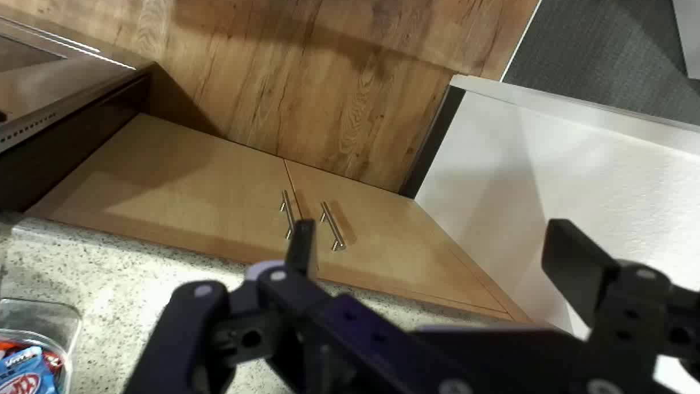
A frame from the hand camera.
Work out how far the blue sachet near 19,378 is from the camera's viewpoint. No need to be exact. 17 in.
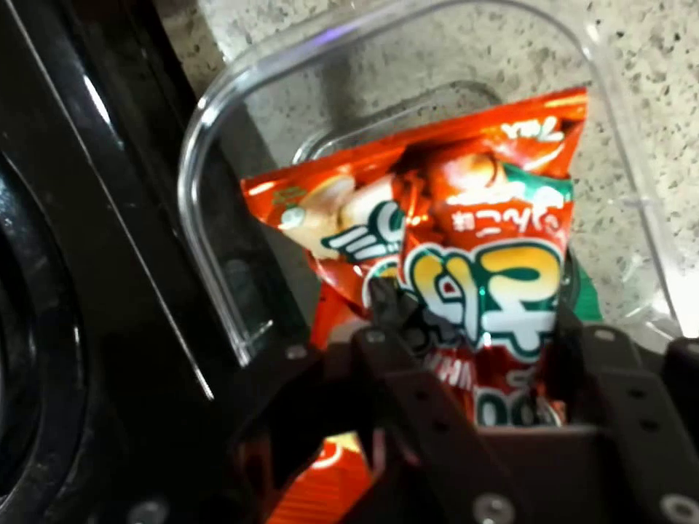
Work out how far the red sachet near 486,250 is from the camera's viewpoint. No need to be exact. 5 in.
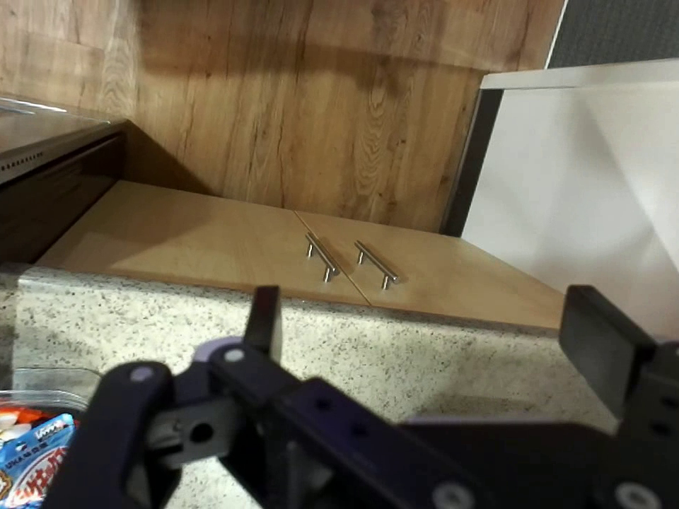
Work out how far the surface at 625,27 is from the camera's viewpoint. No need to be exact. 55 in.
